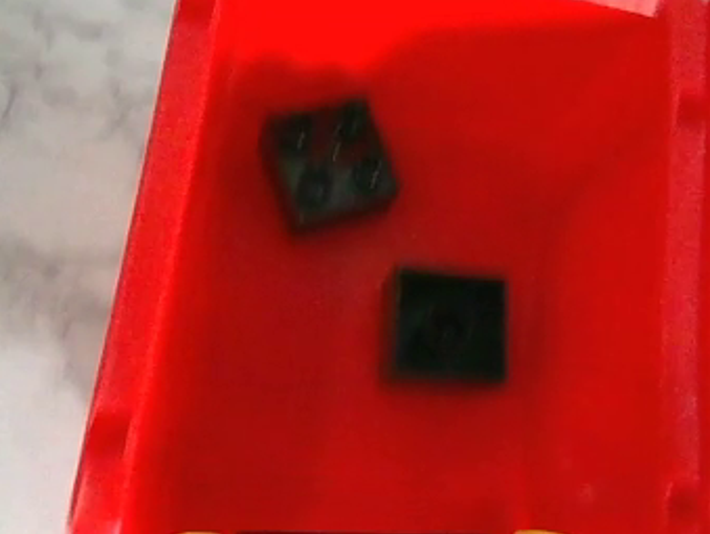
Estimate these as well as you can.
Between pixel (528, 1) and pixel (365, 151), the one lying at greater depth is pixel (365, 151).
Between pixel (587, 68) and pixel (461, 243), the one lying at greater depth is pixel (461, 243).
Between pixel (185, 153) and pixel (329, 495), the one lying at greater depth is pixel (329, 495).
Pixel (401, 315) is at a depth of 222 mm.
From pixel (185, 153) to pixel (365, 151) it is 78 mm.
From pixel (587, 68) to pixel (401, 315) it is 80 mm.
